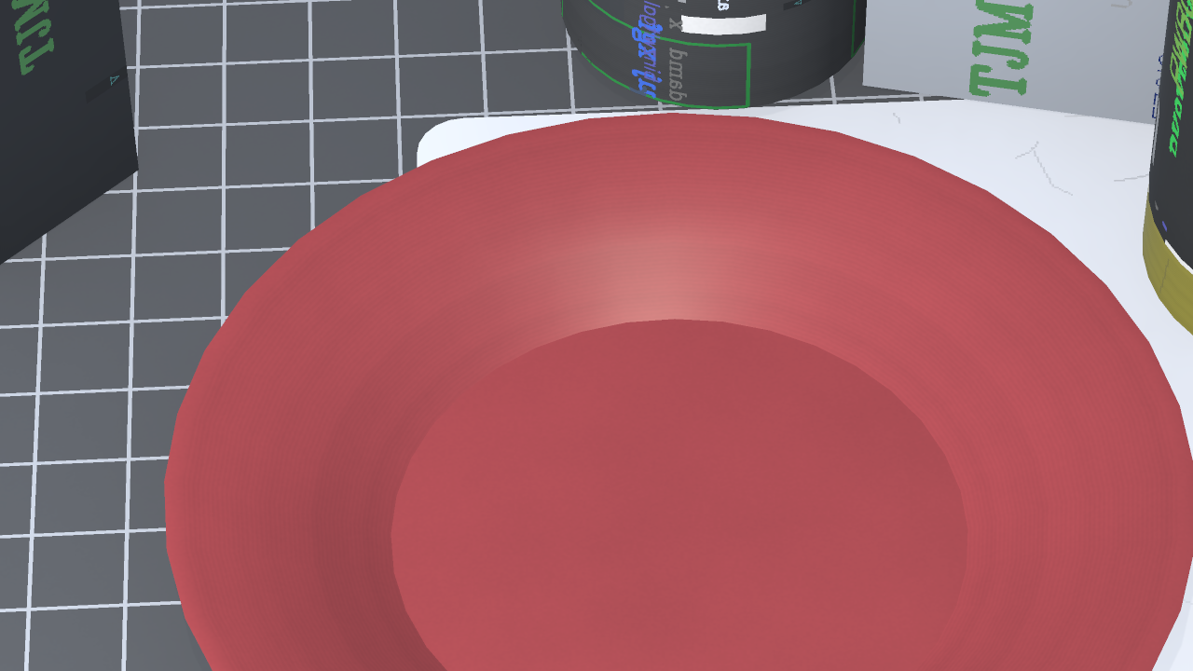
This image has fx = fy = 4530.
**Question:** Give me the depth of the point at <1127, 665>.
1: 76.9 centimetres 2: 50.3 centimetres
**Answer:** 1

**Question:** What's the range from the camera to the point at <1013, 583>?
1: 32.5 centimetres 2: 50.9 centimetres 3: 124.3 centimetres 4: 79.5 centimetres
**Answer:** 4

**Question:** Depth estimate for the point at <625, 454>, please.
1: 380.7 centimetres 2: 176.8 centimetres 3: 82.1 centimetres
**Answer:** 3

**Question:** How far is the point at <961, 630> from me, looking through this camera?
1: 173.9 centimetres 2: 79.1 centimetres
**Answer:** 2

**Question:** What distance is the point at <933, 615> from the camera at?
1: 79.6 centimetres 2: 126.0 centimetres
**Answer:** 1

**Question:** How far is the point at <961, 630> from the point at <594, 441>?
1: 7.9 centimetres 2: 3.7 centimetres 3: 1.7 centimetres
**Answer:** 1

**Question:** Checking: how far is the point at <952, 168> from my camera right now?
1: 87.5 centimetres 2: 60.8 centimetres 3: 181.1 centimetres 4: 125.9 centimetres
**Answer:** 1

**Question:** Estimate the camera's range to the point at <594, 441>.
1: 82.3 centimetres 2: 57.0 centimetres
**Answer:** 1

